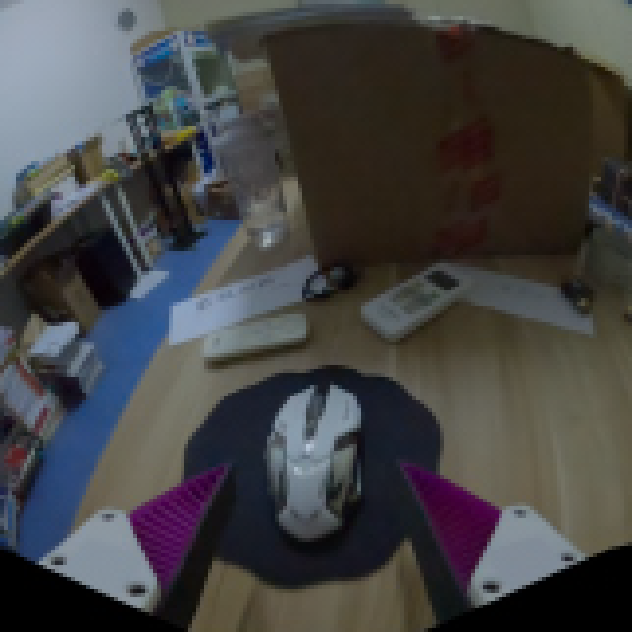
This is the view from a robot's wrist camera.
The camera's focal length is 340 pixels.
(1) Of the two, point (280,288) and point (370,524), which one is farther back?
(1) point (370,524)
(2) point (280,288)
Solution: 2
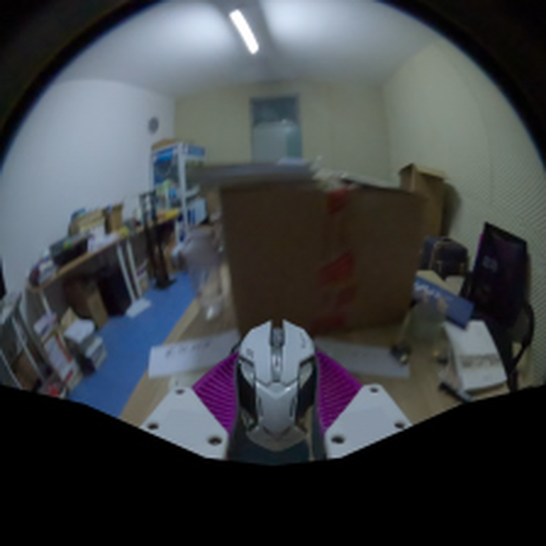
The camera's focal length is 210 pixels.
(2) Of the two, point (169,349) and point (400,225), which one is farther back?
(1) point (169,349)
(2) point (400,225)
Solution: 1
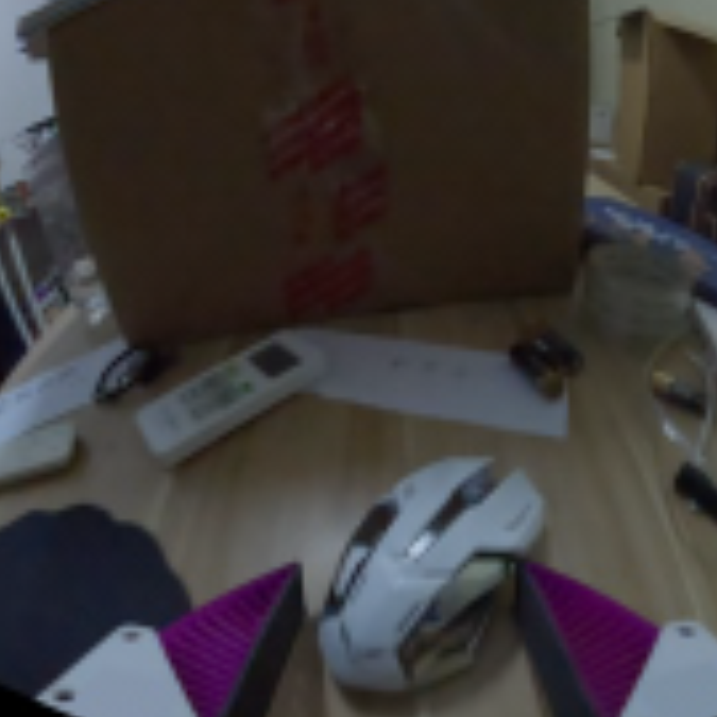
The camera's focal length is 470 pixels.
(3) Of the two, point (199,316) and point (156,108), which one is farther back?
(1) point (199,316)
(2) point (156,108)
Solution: 1
